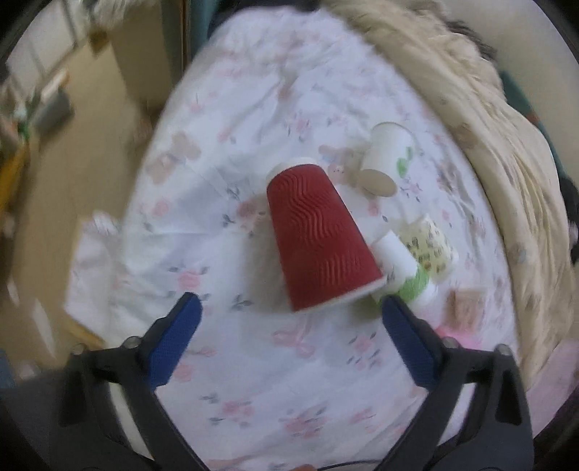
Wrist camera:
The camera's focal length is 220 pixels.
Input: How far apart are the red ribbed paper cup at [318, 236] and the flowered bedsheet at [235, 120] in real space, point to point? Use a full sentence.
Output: The vector from the red ribbed paper cup at [318, 236] to the flowered bedsheet at [235, 120] has a length of 6.6 inches.
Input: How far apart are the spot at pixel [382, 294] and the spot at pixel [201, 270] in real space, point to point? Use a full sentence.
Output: The vector from the spot at pixel [382, 294] to the spot at pixel [201, 270] has a length of 6.8 inches.
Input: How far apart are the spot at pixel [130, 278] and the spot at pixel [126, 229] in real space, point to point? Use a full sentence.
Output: The vector from the spot at pixel [130, 278] to the spot at pixel [126, 229] has a length of 1.9 inches.
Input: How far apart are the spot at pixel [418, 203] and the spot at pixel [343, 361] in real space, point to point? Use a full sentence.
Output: The vector from the spot at pixel [418, 203] to the spot at pixel [343, 361] has a length of 9.5 inches.
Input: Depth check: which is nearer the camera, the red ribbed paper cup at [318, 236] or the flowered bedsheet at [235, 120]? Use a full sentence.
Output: The red ribbed paper cup at [318, 236] and the flowered bedsheet at [235, 120] differ in depth, and the closer of them is the red ribbed paper cup.
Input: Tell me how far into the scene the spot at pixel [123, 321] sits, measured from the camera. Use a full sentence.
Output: The z-distance from the camera to the spot at pixel [123, 321] is 5.8 inches.
